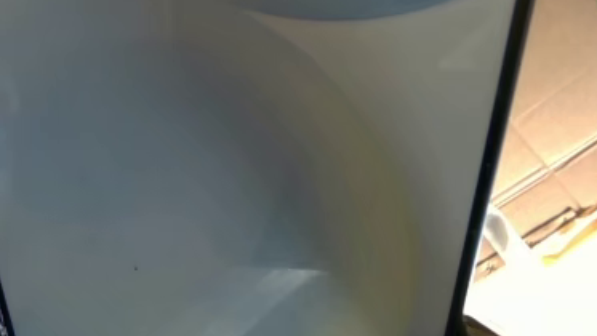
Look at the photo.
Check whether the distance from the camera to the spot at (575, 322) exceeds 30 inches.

Yes.

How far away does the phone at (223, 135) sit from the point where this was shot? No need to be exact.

About 7 centimeters.

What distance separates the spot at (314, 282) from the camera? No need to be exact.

About 8 centimeters.

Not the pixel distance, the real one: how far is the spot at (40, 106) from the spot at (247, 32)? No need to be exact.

About 3 centimeters.

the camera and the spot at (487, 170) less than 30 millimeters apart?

No.

